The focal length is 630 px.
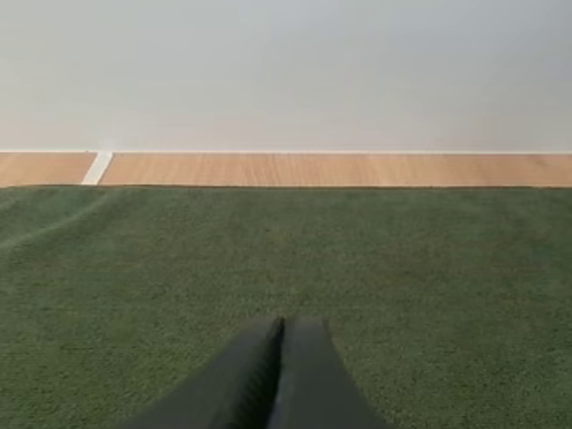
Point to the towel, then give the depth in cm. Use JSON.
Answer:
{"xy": [473, 288], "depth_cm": 34.7}

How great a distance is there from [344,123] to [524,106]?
0.459ft

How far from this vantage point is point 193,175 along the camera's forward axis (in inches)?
18.41

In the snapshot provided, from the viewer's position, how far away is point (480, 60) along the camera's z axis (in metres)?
0.448

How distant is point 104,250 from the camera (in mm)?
387

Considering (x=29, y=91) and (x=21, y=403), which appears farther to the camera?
(x=29, y=91)

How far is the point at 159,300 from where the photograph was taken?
0.348m

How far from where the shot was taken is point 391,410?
27.9cm

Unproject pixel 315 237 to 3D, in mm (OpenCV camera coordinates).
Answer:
(19, 14, 394)

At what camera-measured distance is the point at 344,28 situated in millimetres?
440

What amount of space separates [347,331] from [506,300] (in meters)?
0.091

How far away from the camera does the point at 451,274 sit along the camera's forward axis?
1.179ft

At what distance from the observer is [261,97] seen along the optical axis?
47.3cm

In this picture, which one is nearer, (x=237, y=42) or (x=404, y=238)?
(x=404, y=238)

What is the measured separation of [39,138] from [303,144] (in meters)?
0.201

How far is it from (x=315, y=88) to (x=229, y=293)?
0.614 ft

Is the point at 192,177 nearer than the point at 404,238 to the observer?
No

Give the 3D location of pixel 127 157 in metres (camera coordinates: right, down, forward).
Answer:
(-0.120, -0.044, 0.494)
